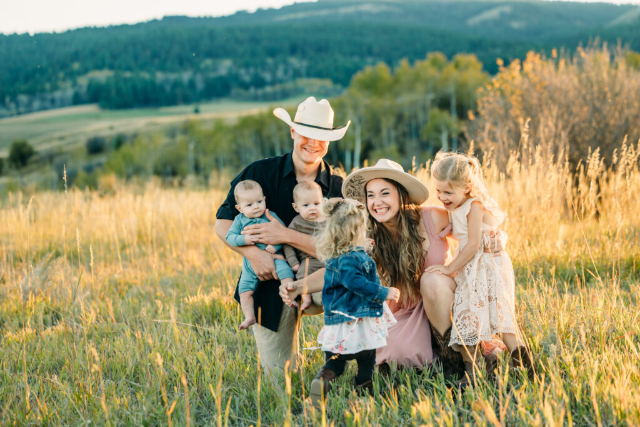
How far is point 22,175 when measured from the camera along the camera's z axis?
232ft

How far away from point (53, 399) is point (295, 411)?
1459 millimetres

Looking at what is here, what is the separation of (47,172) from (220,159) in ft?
87.8

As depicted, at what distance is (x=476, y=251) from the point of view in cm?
279

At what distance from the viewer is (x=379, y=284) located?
2.49 metres

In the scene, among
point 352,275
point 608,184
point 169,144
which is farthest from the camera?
point 169,144

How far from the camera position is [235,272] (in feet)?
18.3

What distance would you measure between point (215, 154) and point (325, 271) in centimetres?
6368

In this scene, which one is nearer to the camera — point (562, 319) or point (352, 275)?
point (352, 275)

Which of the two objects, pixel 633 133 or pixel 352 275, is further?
pixel 633 133

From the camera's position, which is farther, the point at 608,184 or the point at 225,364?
the point at 608,184

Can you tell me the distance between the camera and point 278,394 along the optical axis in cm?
256

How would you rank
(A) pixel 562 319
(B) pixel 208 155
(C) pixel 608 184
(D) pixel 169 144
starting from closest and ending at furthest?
(A) pixel 562 319 → (C) pixel 608 184 → (B) pixel 208 155 → (D) pixel 169 144

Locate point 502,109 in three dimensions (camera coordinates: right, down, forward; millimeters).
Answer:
(4580, -2608, 11656)

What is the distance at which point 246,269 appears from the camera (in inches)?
127

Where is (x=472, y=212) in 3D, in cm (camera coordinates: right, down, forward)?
(92, 0, 280)

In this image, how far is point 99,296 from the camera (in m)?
4.87

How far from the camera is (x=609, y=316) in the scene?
2.93m

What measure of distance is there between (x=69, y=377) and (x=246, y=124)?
61735 mm

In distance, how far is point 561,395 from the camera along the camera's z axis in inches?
88.9

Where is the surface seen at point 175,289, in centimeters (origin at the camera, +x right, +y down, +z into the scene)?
(-155, 81, 498)

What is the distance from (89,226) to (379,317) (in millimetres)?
6494

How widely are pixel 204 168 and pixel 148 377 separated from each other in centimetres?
6157
